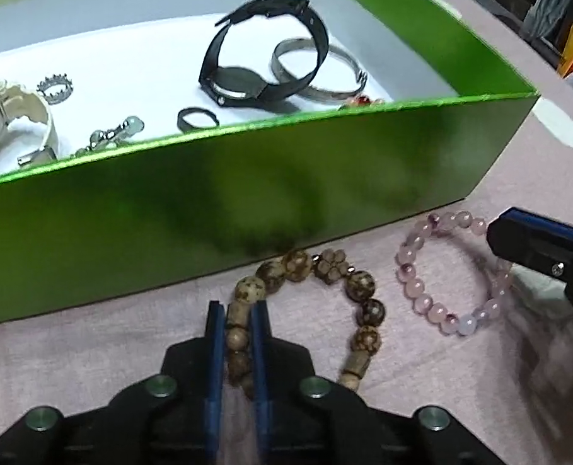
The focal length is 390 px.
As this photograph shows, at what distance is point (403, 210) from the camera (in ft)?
0.548

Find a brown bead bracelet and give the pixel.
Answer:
(361,292)

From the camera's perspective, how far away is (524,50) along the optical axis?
1.215 ft

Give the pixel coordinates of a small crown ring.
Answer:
(55, 87)

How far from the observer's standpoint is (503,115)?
5.26 inches

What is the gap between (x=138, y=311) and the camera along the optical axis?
0.427ft

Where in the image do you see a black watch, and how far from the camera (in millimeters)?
(267, 65), 225 millimeters

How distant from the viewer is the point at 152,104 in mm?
187

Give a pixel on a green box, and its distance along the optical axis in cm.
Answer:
[134, 217], 9.5 cm

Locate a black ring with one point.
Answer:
(199, 118)

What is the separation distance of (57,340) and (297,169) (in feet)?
0.333

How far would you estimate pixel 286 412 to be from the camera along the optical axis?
0.251 feet

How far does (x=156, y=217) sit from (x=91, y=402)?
0.227ft

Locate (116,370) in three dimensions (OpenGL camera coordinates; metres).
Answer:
(-0.056, -0.048, -0.117)

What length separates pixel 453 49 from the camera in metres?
0.171

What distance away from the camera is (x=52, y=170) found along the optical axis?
7.0cm

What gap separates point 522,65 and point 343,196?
14.10 inches

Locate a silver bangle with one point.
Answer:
(323, 65)

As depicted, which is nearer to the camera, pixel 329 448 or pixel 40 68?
pixel 329 448

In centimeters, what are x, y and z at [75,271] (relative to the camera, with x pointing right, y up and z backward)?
(-6.3, -1.2, -10.4)

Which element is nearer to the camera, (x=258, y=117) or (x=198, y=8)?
(x=258, y=117)

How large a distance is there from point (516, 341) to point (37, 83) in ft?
0.957

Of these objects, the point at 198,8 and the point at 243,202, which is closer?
the point at 243,202
